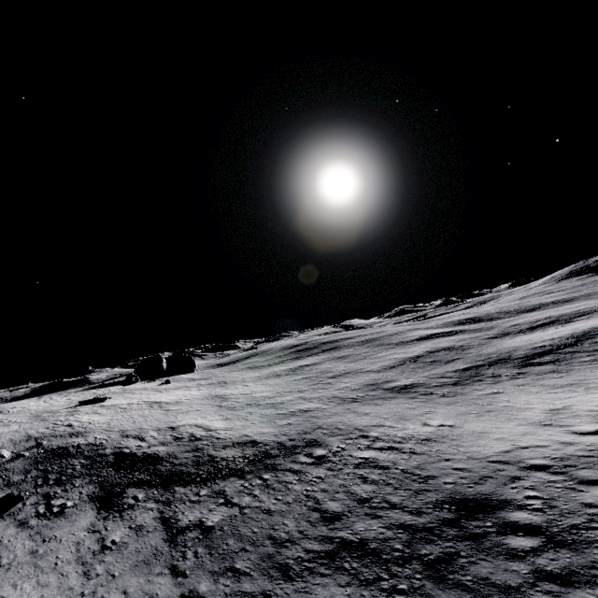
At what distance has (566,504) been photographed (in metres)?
11.9

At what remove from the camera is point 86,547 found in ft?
52.3

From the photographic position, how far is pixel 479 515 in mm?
12578

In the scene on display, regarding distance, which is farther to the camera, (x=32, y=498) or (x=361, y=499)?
(x=32, y=498)

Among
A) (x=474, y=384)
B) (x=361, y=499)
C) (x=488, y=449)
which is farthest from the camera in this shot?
(x=474, y=384)

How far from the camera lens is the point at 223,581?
40.7ft

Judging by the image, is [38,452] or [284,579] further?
[38,452]

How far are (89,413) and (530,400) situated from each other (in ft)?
158

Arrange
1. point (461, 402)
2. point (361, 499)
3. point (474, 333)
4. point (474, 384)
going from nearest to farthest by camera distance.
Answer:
point (361, 499)
point (461, 402)
point (474, 384)
point (474, 333)

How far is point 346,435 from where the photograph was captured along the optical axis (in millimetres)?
23812

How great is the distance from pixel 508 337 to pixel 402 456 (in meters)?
41.5

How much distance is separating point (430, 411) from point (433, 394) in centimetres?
479

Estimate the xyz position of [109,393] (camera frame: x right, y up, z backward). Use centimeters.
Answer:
(-3676, -1843, -5809)

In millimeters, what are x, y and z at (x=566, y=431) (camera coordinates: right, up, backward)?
(15416, -7614, -17219)

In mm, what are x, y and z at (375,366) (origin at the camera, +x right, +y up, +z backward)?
(12527, -11144, -49188)

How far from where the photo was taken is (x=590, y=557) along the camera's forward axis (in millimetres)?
9594

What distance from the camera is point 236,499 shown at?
709 inches

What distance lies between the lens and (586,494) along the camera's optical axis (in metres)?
12.1

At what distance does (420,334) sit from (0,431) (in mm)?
75834

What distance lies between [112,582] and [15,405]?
5417 centimetres

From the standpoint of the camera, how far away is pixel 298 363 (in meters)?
77.4

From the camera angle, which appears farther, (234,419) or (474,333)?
(474,333)

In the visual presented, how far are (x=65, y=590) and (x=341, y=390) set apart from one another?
2960 cm
